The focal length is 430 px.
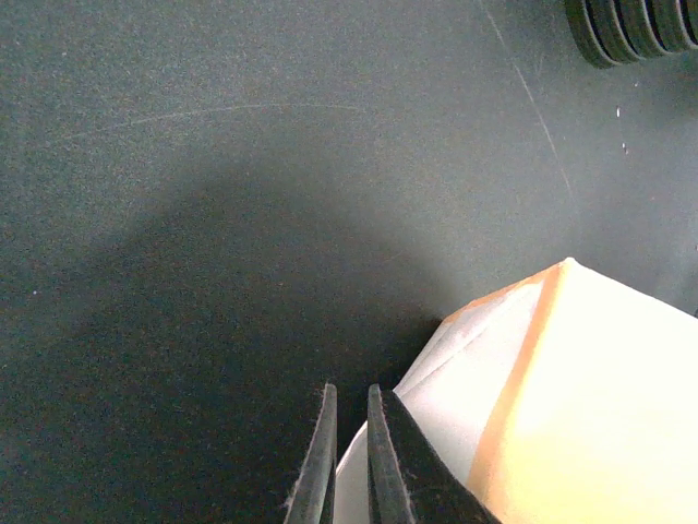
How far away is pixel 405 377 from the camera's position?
15.5 cm

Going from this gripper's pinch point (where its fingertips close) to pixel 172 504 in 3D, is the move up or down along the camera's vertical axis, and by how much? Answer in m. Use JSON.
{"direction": "down", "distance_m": 0.028}

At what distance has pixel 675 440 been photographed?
0.258ft

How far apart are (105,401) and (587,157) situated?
24.2 centimetres

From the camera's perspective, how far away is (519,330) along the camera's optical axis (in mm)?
87

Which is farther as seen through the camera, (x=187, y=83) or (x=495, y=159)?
(x=495, y=159)

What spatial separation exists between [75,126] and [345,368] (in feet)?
0.321

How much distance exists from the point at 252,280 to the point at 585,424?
0.083 m

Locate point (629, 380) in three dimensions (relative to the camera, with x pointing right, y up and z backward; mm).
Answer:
(54, -22, -82)

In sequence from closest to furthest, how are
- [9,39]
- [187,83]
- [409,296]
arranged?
[9,39] < [187,83] < [409,296]

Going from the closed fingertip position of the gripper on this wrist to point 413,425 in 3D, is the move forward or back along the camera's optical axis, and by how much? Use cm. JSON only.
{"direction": "back", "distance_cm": 2.3}

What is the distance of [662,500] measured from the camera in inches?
2.98

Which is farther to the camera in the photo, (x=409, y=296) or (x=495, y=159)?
(x=495, y=159)

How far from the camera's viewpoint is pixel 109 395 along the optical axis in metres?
0.096

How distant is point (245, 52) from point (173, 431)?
9.7cm

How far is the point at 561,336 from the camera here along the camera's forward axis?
82 millimetres

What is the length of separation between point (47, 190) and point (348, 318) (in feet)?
0.282

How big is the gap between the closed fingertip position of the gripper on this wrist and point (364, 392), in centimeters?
5.1

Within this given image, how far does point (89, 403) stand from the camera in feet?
0.309

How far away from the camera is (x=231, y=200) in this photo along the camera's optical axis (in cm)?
10.9

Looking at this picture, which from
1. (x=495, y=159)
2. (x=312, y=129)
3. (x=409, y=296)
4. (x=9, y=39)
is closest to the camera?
(x=9, y=39)

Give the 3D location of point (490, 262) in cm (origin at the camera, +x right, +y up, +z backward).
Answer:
(5.9, 0.1, -18.3)

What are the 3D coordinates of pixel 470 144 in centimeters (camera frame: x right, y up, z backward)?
(4.7, 4.7, -16.6)

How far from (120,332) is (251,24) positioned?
0.082 meters

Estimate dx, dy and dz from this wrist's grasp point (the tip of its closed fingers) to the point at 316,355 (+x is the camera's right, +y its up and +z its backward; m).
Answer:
(-0.011, 0.005, -0.036)

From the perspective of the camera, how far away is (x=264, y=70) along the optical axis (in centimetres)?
11.1

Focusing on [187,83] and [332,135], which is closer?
[187,83]
